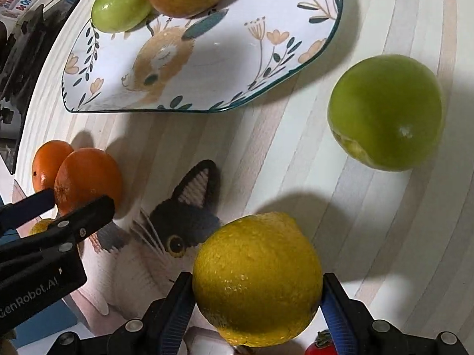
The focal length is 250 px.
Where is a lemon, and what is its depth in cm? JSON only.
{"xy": [258, 281], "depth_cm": 8.9}
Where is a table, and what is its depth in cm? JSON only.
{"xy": [465, 222], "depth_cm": 10.7}
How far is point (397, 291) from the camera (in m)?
0.123
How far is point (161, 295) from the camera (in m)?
0.175
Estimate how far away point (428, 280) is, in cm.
11.7
